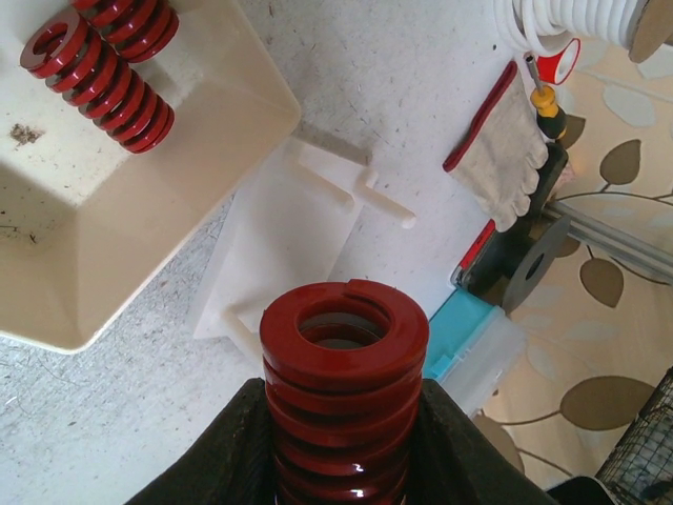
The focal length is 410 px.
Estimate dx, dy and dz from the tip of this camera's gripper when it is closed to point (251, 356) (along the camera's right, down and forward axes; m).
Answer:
(-0.063, 0.033, 0.183)

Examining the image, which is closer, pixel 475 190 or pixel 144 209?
pixel 144 209

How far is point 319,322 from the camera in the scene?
9.0 centimetres

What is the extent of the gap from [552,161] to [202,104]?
0.566 meters

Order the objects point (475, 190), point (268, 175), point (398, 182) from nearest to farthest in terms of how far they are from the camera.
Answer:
point (268, 175) → point (398, 182) → point (475, 190)

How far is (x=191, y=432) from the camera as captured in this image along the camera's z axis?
0.382 metres

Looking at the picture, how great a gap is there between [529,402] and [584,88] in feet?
1.665

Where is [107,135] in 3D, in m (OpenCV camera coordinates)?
(-0.115, -0.060, 0.198)

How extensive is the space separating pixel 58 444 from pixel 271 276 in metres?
0.186

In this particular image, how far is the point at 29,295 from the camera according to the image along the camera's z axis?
17.2cm

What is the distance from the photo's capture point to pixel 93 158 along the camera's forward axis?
19.9 cm

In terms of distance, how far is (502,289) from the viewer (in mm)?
680

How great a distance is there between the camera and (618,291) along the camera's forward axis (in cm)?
73.0

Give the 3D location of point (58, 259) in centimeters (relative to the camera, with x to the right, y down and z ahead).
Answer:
(-13.9, 0.1, 19.7)

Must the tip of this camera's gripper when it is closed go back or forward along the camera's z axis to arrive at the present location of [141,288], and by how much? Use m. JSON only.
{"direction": "forward", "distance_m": 0.082}

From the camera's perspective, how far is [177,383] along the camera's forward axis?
0.331 metres

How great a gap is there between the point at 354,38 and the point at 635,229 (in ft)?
2.200

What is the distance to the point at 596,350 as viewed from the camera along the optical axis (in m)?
0.701

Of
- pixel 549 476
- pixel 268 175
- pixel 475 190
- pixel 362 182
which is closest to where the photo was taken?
pixel 268 175

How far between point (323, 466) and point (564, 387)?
75.2 cm

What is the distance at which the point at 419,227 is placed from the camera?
480 mm

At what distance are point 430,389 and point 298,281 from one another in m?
0.271

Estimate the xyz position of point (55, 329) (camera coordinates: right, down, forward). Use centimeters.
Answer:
(-11.9, 3.0, 16.7)

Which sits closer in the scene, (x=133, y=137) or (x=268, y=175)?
(x=133, y=137)

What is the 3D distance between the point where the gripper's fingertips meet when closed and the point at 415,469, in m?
0.022

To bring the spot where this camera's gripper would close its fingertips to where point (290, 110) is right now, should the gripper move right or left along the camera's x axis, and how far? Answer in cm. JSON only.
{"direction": "left", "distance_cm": 2.5}
